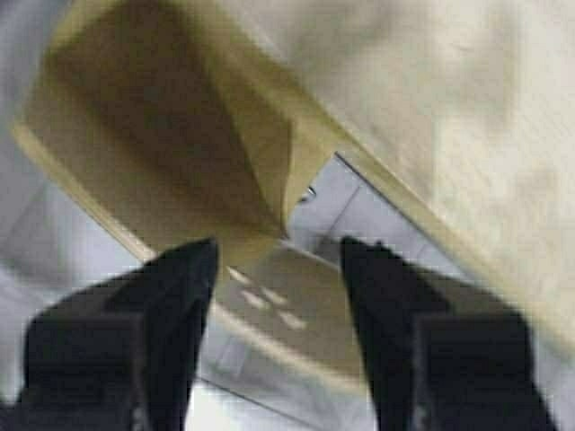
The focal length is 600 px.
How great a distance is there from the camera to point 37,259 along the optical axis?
3.398 feet

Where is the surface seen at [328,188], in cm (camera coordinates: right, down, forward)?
(8.3, -9.7, 129.8)

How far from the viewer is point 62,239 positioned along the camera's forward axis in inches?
41.35

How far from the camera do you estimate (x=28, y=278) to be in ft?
3.39

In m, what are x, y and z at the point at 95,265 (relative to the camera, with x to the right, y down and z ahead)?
(-0.358, 0.061, 1.087)

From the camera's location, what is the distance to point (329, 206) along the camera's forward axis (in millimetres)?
1309

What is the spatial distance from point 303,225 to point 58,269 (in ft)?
1.65

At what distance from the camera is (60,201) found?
1.04 m

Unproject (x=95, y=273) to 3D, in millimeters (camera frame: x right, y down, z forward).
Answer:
(-358, 76, 1089)

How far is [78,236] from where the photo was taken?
1.06m

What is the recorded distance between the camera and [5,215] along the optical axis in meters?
1.00

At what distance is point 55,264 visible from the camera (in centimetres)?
105.2

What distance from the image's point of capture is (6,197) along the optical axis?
0.99 metres
